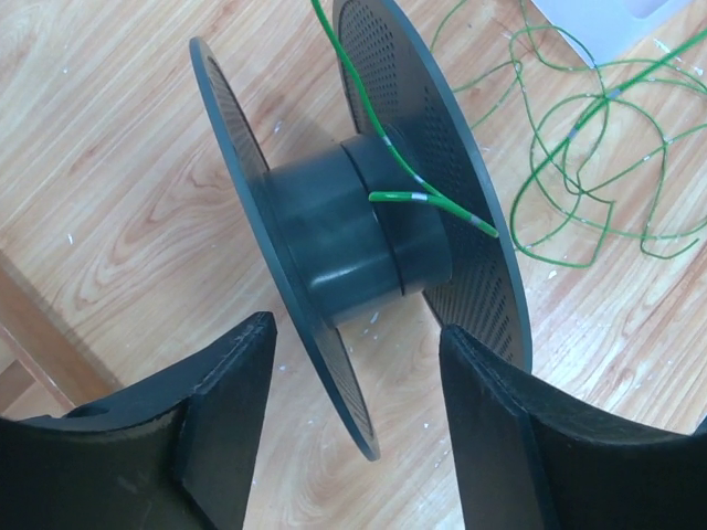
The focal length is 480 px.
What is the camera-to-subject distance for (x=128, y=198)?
33.7cm

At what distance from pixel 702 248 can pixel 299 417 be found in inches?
11.86

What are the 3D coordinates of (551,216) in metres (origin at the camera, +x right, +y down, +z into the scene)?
(0.139, -0.034, 0.332)

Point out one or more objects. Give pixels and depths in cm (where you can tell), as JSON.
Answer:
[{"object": "spool", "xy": [346, 221], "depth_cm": 19.2}, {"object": "cable", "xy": [367, 105]}]

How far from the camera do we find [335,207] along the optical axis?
0.19 metres

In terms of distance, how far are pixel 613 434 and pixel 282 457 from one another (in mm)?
283

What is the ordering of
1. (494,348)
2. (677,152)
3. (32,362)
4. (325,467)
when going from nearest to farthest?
1. (494,348)
2. (32,362)
3. (325,467)
4. (677,152)

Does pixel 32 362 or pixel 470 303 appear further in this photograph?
pixel 32 362

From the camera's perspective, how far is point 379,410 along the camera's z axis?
31.6cm

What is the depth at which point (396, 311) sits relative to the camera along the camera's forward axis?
1.065 feet

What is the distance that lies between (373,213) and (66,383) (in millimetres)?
222

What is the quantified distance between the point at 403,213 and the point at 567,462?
0.14 m

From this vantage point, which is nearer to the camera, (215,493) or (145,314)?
(215,493)

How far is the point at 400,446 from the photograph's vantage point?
0.31 meters

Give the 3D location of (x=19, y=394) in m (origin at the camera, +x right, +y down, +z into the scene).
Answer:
(-0.221, 0.086, 0.313)

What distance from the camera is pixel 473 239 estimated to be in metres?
0.16

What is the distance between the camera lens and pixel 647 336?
320 millimetres

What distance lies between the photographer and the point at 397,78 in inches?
6.46
